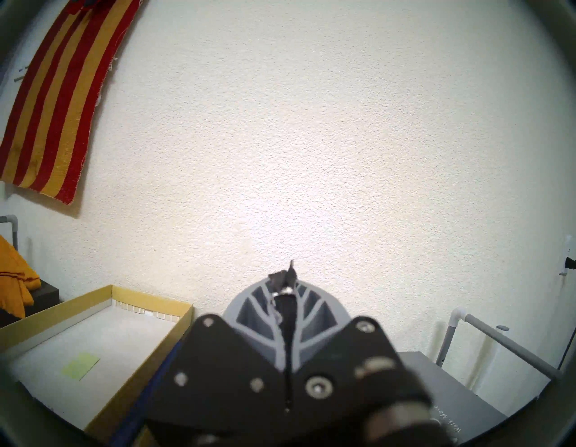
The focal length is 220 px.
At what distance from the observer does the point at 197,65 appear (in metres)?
0.336

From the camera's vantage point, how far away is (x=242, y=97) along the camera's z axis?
340mm

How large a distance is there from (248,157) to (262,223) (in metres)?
0.106

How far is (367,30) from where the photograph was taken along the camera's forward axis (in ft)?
1.106

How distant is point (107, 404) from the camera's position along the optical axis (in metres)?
0.116

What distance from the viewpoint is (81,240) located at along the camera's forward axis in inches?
13.55

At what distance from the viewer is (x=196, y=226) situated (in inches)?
13.63

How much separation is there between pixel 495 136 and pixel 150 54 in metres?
0.670

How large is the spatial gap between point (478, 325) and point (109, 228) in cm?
60.7

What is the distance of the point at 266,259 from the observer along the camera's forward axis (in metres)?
0.350

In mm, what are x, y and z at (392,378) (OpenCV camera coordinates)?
(29, 43, 52)

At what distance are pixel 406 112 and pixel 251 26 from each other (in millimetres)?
305

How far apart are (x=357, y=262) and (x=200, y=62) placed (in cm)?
42.4

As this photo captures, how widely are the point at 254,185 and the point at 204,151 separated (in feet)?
0.323

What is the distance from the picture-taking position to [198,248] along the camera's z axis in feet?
1.140

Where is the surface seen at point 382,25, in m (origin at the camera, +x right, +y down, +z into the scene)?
(0.179, -0.356, 0.337)

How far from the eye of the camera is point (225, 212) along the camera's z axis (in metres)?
0.346

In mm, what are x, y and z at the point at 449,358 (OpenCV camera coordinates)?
(329, 279, 366)
